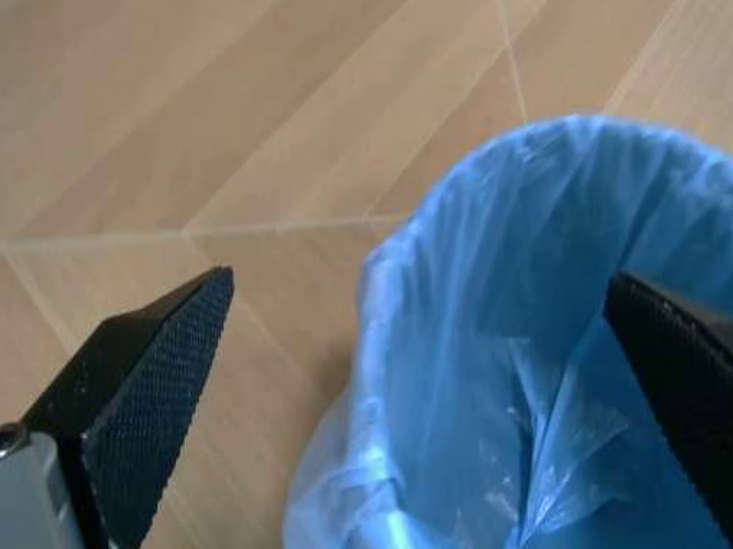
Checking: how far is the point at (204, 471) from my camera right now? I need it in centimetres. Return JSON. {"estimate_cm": 42.3}
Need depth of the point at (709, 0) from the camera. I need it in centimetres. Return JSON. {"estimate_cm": 64.1}
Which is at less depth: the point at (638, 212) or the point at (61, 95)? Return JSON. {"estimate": "point at (638, 212)"}
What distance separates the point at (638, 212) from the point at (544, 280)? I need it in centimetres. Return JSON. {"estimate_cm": 7.5}
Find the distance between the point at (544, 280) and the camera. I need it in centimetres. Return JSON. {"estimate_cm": 32.2}
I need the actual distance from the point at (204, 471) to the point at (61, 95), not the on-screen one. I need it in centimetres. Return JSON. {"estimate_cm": 42.4}
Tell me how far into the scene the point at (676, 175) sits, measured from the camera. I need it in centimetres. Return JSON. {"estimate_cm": 23.9}
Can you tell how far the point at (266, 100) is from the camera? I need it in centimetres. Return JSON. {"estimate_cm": 58.6}
